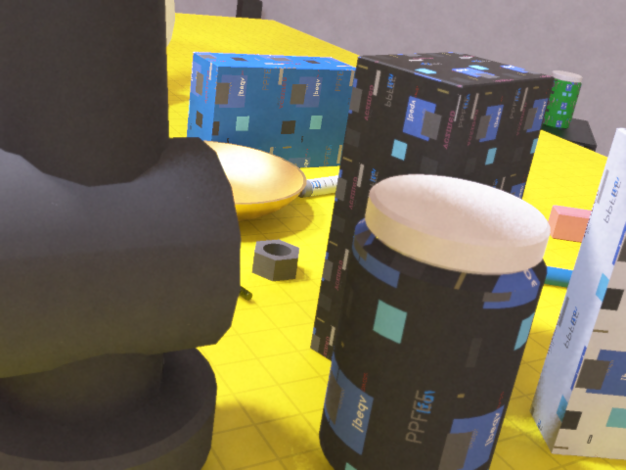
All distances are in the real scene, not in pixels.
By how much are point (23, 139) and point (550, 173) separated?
2.410 feet

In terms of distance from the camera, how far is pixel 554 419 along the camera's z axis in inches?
15.42

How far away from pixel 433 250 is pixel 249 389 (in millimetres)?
162

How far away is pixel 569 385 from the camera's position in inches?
14.90

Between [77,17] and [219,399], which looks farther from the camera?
[219,399]

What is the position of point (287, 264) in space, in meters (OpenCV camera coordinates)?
(-0.018, 0.021, 0.527)

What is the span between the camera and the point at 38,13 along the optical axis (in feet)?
0.868

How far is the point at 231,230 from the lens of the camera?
29.6 cm

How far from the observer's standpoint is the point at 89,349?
28.6 centimetres

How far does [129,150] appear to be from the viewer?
11.13 inches

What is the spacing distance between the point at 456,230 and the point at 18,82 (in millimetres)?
173

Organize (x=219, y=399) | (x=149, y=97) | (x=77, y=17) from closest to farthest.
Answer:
1. (x=77, y=17)
2. (x=149, y=97)
3. (x=219, y=399)

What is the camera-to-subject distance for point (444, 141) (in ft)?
1.175

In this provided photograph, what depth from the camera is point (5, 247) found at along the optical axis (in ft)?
0.837

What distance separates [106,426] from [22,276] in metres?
0.083

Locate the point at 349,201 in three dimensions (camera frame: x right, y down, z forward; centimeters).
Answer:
(2.0, -1.8, 40.7)

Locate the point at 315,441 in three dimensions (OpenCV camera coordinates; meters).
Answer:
(0.001, 0.103, 0.373)

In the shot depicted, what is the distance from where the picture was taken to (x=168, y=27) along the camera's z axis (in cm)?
87.1

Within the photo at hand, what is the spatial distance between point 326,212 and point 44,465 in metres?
0.414

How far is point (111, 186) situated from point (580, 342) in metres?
0.241

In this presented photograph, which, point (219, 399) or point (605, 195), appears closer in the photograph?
point (605, 195)

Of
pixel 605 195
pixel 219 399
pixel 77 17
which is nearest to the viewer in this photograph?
pixel 77 17
